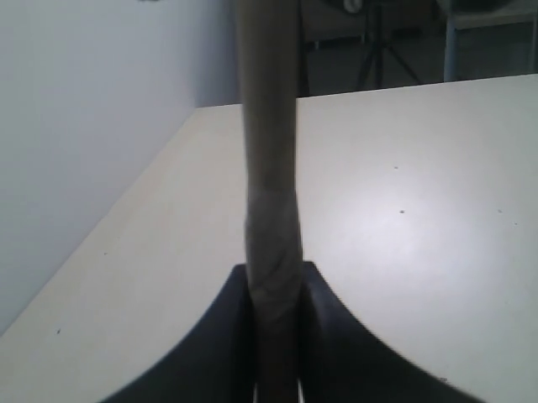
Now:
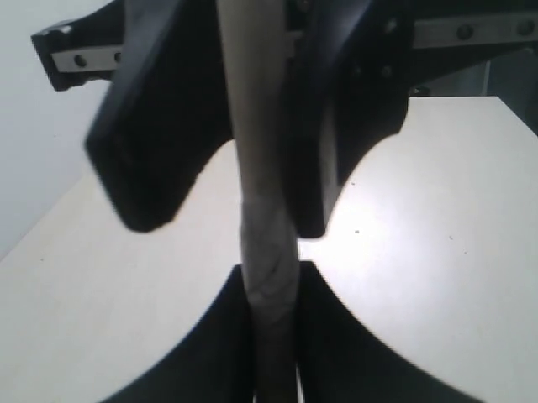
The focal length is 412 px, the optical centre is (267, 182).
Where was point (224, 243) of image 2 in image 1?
hidden
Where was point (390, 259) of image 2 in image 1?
[436, 234]
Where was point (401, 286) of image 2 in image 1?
[448, 259]
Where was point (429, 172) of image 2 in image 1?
[474, 151]
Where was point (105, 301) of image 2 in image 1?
[164, 285]
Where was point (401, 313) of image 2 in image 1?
[449, 284]
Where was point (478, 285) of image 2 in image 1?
[529, 254]
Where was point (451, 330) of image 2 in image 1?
[502, 297]
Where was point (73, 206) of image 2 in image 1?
[129, 204]
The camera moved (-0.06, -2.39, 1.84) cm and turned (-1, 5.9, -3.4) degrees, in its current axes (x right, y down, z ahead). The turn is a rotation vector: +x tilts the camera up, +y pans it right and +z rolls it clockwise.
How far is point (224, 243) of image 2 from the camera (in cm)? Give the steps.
Same point in image 1: hidden, so can't triangulate
Depth by eye ≈ 47.0 cm
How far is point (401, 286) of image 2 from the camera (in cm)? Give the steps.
Same point in image 1: (448, 259)
Lens distortion: small
Corrected for the turn = (448, 259) rotated by (1, -5.9, 3.4) degrees = (395, 258)
Parallax in y = 258 - 286 = -28 px
Pixels from centre = 258 - 182 = 76 px
Depth = (focal length · move down - pixels from centre · move ahead) / parallax = (412 · (-2.39) - 76 · 1.84) / (-28) = (-984.68 - 139.84) / (-28) = -1124.52 / (-28) = 40.2 cm
